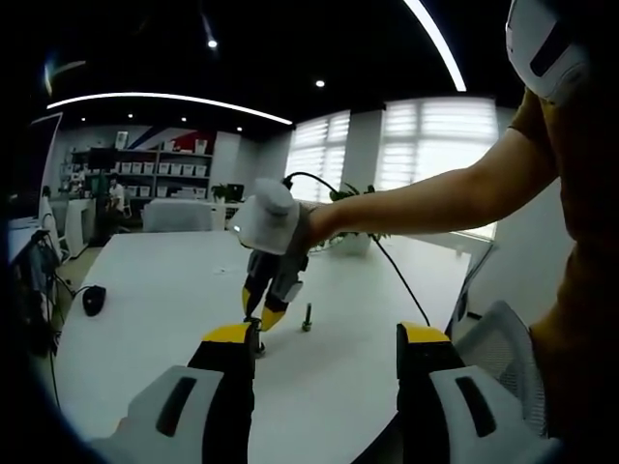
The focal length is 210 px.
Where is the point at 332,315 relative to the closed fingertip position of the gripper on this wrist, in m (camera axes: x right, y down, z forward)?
(0.025, 0.122, 0.335)

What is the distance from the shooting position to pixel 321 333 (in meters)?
0.38

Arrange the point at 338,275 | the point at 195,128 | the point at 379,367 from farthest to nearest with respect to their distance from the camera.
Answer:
the point at 195,128
the point at 338,275
the point at 379,367

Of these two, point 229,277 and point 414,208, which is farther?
point 229,277

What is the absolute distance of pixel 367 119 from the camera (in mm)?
2710

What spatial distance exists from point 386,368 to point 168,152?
16.693 ft

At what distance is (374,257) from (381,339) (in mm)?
731

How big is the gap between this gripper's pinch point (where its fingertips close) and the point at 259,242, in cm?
12.1

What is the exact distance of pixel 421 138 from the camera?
2.17 metres

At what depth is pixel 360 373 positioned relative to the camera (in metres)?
0.27

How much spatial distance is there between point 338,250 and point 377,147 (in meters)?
2.16

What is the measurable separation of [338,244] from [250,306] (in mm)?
850

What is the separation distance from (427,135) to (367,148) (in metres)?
0.93

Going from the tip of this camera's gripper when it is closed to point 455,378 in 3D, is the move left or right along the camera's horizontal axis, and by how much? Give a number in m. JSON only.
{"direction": "right", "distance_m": 0.046}

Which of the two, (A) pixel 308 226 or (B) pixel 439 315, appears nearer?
(A) pixel 308 226

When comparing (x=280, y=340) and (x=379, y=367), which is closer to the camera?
(x=379, y=367)

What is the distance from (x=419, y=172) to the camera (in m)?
2.24

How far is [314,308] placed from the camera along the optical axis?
47.1 cm

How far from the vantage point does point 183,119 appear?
3.40 metres

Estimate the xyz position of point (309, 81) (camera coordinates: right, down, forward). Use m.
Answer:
(-0.167, -2.638, 2.718)

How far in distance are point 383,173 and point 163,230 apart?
101.33 inches

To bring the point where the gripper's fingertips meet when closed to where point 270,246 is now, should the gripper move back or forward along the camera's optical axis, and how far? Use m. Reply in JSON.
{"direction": "forward", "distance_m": 0.092}

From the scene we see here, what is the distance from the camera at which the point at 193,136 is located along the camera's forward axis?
3.72 m

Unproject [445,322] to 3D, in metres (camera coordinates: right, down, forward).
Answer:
(0.342, 0.230, 0.446)

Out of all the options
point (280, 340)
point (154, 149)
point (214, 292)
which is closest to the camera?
point (280, 340)

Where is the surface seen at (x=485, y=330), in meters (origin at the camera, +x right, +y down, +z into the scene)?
(0.294, 0.165, 0.247)

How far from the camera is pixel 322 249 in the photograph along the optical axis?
42.41 inches
